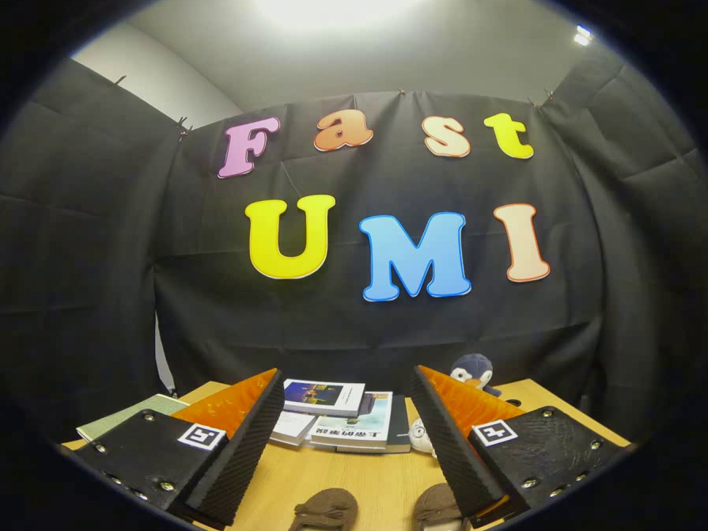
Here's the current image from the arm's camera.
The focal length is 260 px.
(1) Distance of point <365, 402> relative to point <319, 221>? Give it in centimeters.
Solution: 65 cm.
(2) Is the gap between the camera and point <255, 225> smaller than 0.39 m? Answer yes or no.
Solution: No.
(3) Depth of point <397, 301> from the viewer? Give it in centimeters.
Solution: 79 cm.
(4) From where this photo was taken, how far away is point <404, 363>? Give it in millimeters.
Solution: 761 mm.
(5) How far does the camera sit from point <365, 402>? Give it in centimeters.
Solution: 55 cm.
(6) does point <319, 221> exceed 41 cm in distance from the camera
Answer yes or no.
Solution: Yes.
